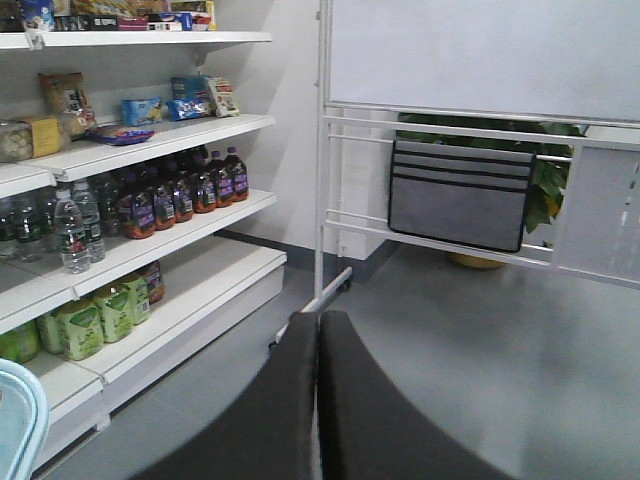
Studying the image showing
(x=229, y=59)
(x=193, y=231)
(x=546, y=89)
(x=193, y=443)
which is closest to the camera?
(x=193, y=443)

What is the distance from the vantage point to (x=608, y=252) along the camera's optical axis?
1311 millimetres

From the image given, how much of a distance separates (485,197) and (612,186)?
1.002ft

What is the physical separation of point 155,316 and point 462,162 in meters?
1.051

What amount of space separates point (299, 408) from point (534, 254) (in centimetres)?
152.0

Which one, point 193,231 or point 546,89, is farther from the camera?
point 193,231

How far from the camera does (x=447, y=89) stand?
4.448 ft

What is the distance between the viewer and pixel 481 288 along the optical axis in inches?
82.40

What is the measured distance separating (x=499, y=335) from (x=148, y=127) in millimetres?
1406

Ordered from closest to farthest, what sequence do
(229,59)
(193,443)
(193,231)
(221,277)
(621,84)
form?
(193,443) < (621,84) < (193,231) < (221,277) < (229,59)

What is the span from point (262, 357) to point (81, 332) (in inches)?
22.76

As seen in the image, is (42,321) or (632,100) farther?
(42,321)

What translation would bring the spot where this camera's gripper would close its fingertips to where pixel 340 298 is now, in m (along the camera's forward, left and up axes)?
(1.879, -0.095, -0.264)

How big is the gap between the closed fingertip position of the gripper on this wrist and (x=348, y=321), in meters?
0.016

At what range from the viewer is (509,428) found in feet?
4.478

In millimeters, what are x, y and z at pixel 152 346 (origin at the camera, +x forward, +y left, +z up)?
(1461, 482, -354)

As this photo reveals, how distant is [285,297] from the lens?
2040mm

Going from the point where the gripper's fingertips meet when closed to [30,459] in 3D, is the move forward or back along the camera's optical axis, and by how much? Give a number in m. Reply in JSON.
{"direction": "forward", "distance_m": 0.239}

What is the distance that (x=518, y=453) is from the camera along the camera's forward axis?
128.4cm

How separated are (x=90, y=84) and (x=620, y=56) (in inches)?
57.95

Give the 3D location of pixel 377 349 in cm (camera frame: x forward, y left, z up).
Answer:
(168.9, -20.6, -42.2)

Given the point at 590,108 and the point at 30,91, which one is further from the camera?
the point at 30,91

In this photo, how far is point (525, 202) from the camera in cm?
134.5

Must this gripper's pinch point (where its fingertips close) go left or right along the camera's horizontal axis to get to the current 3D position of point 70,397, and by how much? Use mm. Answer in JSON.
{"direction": "left", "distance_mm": 614}

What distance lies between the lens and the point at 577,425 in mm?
1372

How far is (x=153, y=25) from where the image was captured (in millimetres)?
1398

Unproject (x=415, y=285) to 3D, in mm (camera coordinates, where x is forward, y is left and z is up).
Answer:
(2115, -421, -255)
